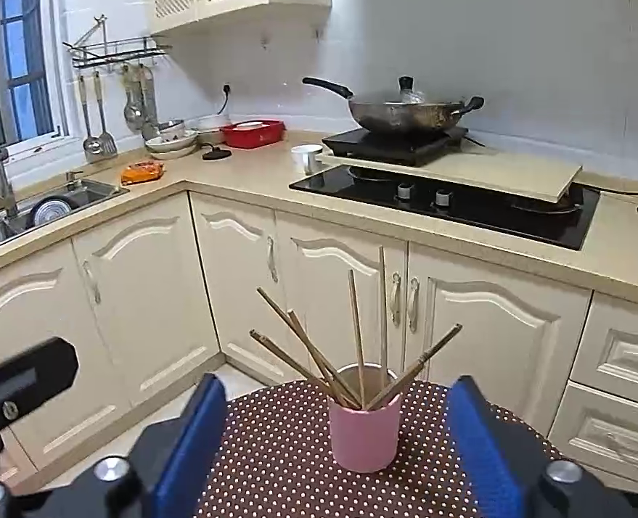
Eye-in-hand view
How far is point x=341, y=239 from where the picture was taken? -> approx. 104.5 centimeters
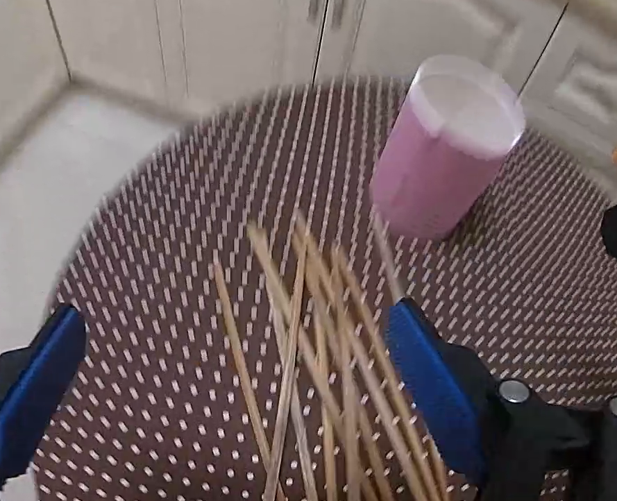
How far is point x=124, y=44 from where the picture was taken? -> approx. 93.0 centimeters
